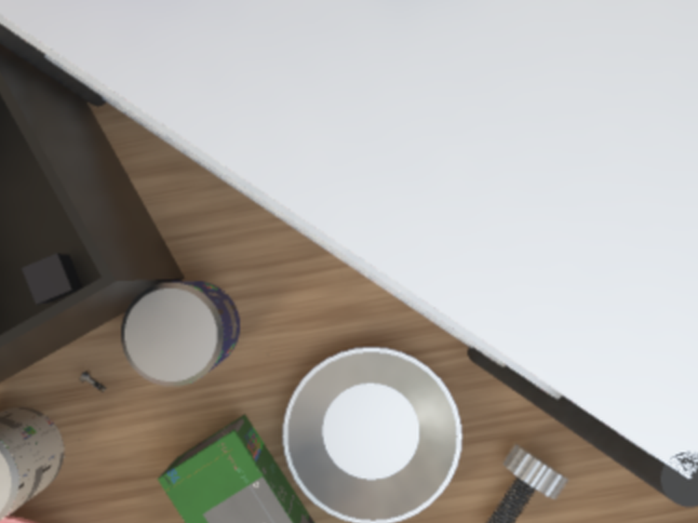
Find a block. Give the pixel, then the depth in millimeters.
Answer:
[53, 278], 673 millimeters

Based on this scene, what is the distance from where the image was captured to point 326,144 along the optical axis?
283 mm

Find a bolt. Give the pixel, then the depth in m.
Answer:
(522,488), 0.679 m

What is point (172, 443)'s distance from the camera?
707 mm

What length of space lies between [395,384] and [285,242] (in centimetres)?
14.7

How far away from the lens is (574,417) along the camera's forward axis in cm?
38.7

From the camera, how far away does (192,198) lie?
70.9 centimetres

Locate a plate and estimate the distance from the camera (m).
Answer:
(373, 436), 0.705 m

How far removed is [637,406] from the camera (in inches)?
11.15

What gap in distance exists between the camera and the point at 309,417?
697mm

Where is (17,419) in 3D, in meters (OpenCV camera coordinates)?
(-0.261, 0.124, 0.658)

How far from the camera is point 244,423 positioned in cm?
68.2

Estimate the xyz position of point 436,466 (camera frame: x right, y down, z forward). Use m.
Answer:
(0.070, 0.164, 0.692)

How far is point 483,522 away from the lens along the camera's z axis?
0.709 meters
